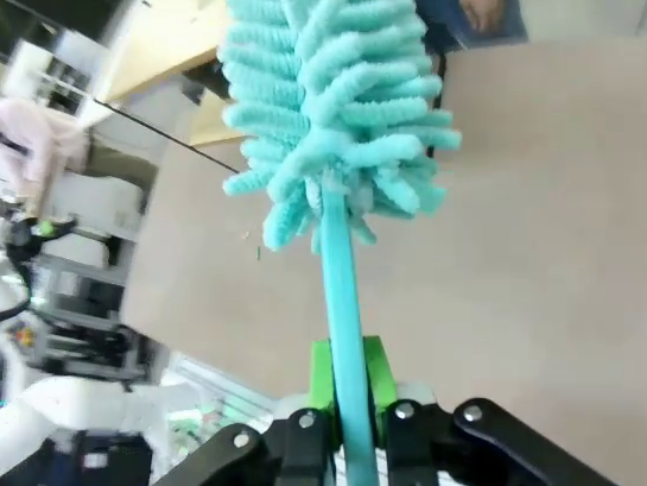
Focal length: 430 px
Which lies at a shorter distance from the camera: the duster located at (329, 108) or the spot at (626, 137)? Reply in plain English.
Looks like the duster located at (329, 108).

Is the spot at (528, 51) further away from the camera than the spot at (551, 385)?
Yes

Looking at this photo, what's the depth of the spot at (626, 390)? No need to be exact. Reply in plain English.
Its depth is about 37 cm.

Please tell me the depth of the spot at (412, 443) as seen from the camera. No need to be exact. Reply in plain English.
9 cm or so.

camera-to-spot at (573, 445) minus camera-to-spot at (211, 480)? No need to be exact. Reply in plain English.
By about 30 cm.

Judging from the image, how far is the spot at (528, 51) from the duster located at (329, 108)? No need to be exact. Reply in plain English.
I get 58 cm.

